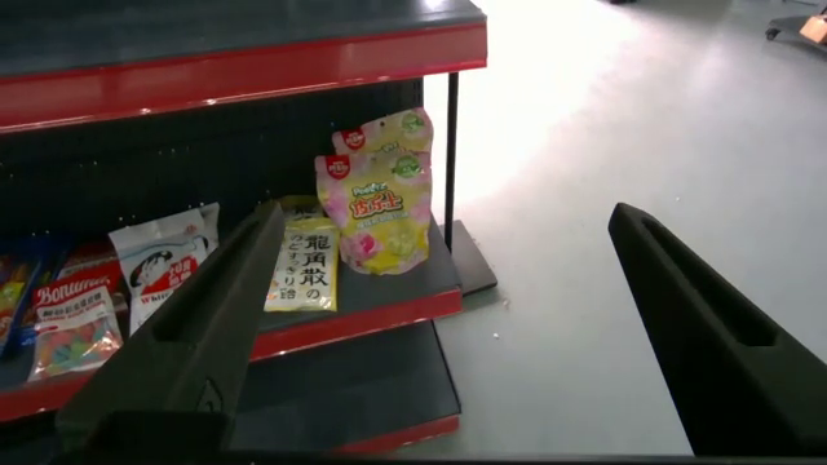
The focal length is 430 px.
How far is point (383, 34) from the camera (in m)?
0.373
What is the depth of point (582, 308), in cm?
130.1
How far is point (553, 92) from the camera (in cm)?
207.8
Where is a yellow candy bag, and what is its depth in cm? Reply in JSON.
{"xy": [371, 185], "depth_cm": 64.0}
